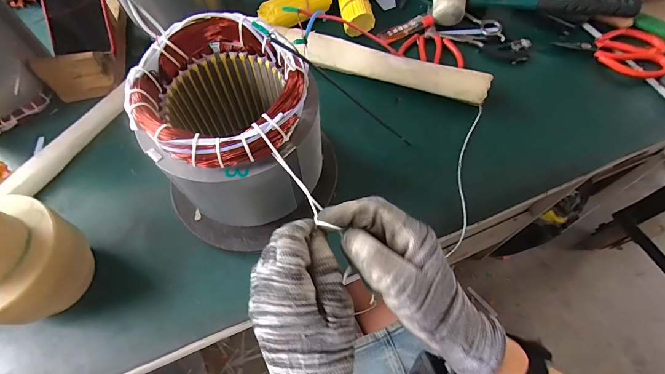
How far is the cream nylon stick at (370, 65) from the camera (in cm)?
47.4
